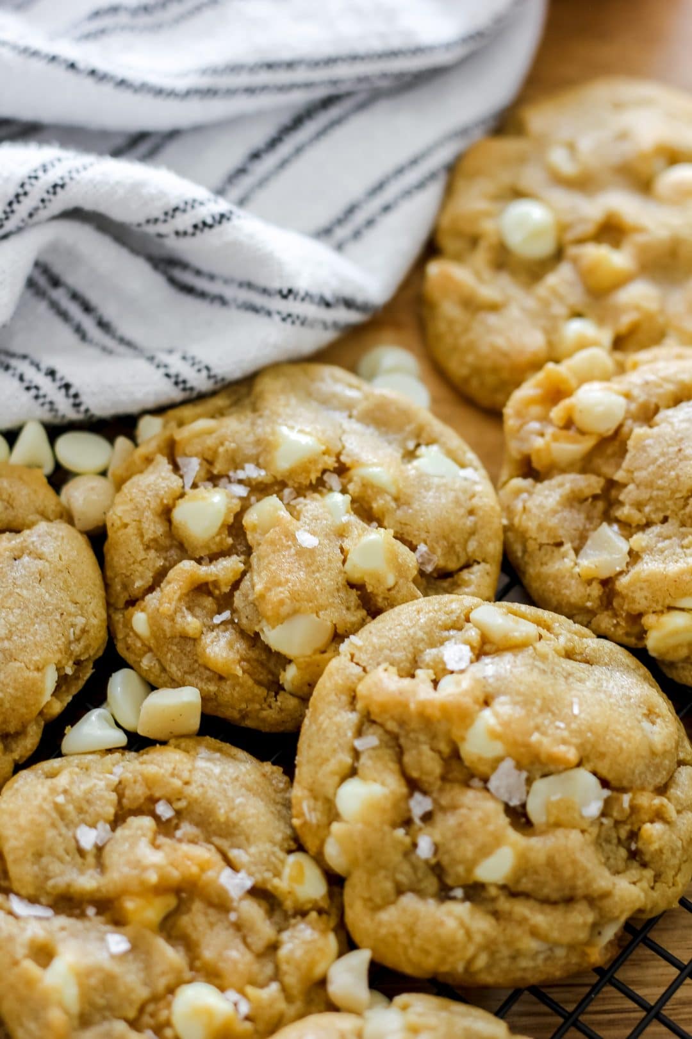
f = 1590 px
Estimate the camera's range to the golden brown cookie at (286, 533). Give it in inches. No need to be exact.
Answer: 12 in
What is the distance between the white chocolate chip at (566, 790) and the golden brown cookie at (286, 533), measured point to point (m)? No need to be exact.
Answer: 0.07 m
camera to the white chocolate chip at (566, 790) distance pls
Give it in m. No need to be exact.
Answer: 0.27 m
